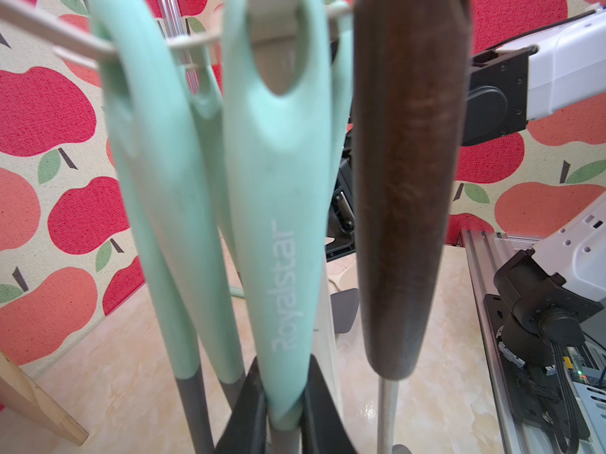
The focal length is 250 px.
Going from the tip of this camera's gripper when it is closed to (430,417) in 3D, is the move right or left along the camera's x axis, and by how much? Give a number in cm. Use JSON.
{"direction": "right", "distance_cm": 17.1}

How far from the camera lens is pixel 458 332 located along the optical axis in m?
0.445

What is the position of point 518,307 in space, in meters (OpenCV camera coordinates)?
(0.263, 0.092, 0.336)

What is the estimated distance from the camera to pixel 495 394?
36.9 centimetres

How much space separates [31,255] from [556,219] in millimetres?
1050

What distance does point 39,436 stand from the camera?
0.351 m

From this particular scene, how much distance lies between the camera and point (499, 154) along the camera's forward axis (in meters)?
0.563

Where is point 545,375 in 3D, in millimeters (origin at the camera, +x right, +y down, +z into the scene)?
(317, 184, 365)

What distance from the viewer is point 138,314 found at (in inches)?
20.95

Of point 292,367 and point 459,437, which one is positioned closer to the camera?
point 292,367

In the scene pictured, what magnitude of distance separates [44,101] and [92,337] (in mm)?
434

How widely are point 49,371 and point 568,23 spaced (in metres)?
0.820

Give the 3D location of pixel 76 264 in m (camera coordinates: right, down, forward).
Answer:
(-0.465, 0.072, 0.487)

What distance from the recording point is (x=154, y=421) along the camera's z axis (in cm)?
36.1

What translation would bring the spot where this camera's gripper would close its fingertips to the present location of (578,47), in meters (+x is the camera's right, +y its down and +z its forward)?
(0.203, -0.169, 0.100)

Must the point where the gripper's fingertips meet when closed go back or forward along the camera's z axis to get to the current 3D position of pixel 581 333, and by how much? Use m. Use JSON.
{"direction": "forward", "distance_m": 0.200}

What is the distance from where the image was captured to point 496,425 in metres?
0.340

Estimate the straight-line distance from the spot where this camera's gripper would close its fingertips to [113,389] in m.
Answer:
0.480

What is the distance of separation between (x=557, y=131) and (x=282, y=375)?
2.258 ft

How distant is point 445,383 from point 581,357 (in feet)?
0.499

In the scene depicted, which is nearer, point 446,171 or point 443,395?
point 446,171

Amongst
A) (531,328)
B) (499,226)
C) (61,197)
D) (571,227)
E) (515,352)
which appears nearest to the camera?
(571,227)

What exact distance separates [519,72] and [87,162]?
677mm

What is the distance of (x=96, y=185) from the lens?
1.673ft

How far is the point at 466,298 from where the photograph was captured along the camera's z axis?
49.8 cm

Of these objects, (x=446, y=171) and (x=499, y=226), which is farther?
(x=499, y=226)

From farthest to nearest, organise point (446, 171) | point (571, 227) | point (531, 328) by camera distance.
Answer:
point (531, 328) > point (571, 227) > point (446, 171)
